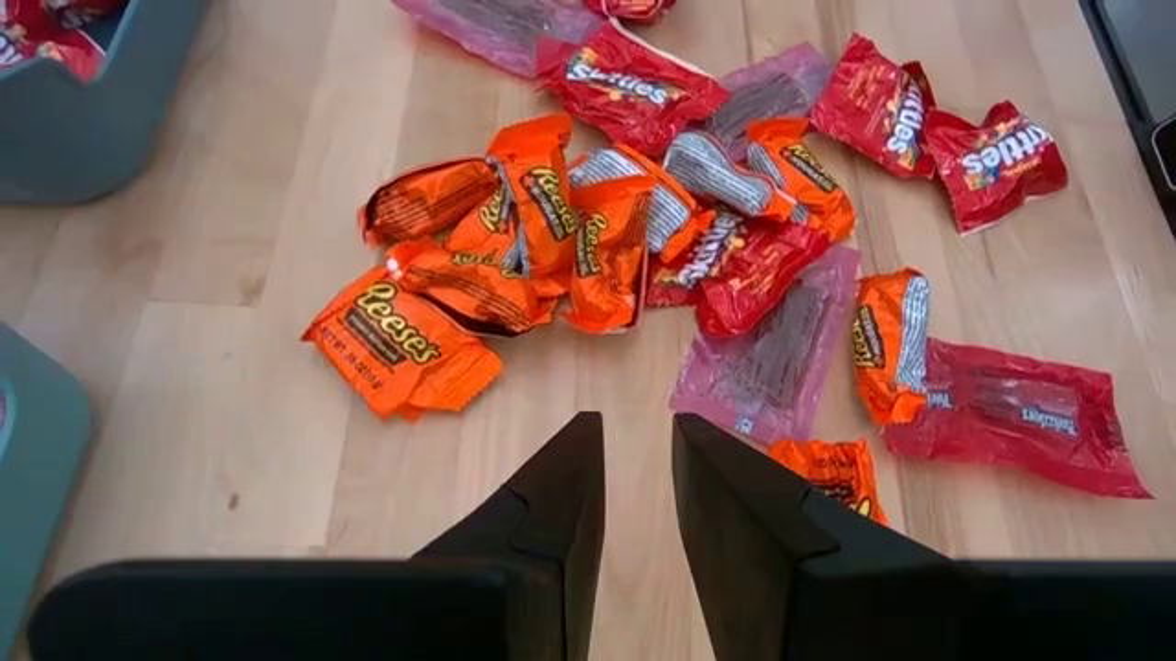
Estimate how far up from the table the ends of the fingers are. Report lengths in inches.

5.5in.

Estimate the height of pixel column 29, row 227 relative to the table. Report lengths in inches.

0.0in.

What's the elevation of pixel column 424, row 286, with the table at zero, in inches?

0.8in.

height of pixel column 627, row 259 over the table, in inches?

0.8in.

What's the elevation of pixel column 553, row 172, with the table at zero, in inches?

1.4in.

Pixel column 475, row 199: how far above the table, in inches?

0.7in.

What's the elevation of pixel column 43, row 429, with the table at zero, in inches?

1.4in.

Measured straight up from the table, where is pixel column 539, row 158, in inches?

1.5in.

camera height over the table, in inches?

9.7in.

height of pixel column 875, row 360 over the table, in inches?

0.7in.

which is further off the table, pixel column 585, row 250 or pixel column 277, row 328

Pixel column 585, row 250.

